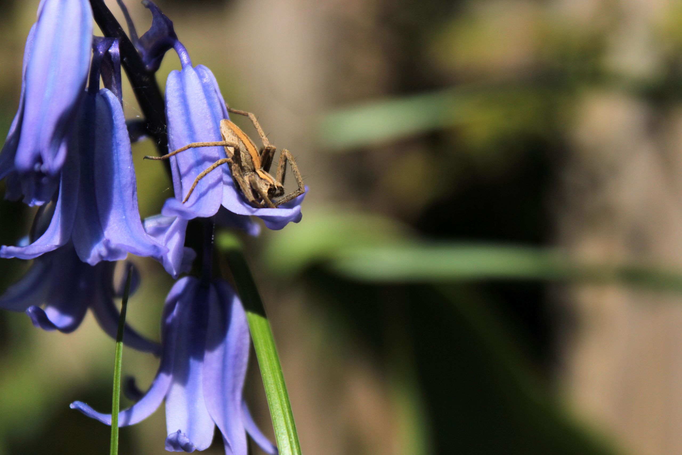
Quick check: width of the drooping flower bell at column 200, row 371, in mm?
Around 19 millimeters, I'd say.
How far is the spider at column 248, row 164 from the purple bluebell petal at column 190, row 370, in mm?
Somewhere around 24 millimeters.
